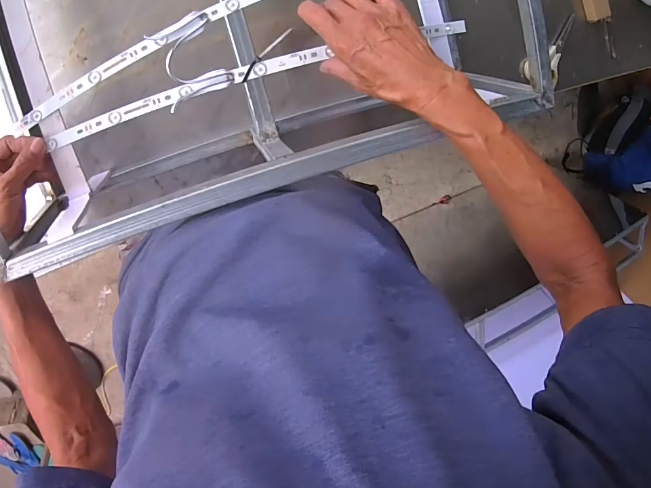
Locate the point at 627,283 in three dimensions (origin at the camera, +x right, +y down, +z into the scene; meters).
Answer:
(1.759, 0.230, 1.935)

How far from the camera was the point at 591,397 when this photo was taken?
0.680 ft

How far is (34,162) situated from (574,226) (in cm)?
52.1

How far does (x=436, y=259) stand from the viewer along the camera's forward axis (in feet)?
5.591

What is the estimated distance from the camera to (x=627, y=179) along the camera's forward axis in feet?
4.532

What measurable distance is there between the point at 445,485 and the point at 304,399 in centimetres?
8.8

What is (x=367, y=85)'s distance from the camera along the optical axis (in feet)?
1.151

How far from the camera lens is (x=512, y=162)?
1.080 ft

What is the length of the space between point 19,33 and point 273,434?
1.419 ft

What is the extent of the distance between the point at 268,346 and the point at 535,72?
387 mm

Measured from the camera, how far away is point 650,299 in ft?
6.490

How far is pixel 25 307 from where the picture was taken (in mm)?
342

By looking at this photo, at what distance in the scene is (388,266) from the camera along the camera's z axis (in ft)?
1.063

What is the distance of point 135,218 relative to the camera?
1.074 ft

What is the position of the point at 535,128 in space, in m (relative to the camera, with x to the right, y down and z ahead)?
(0.888, -0.471, 1.533)

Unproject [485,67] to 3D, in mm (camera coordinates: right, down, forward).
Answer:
(241, -255, 542)

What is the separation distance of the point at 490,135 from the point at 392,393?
0.232m
